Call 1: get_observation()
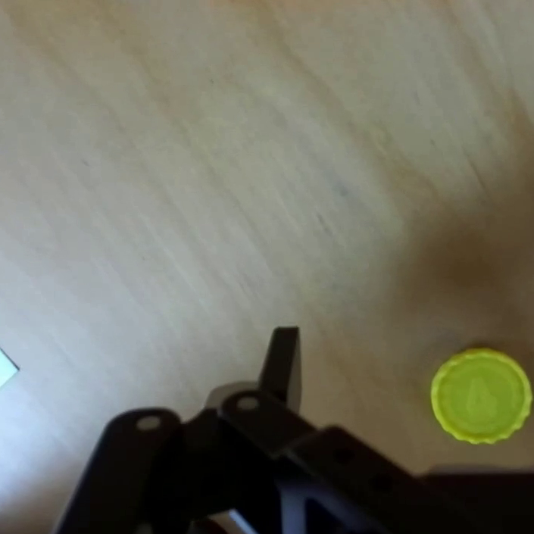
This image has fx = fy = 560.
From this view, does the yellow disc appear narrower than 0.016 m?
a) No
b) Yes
a) No
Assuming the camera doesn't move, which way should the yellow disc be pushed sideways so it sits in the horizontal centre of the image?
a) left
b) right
a) left
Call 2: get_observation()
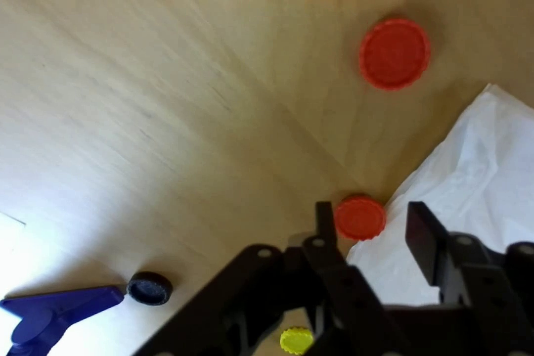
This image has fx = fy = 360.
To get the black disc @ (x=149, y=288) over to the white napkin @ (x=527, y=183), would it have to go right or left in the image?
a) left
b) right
b) right
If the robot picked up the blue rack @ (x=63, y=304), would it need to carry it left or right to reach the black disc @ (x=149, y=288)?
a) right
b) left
a) right
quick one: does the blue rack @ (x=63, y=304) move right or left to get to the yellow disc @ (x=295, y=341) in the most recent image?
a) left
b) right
b) right
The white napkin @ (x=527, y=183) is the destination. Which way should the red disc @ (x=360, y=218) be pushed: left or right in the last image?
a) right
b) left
a) right
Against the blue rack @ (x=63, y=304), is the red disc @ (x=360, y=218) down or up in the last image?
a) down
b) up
b) up
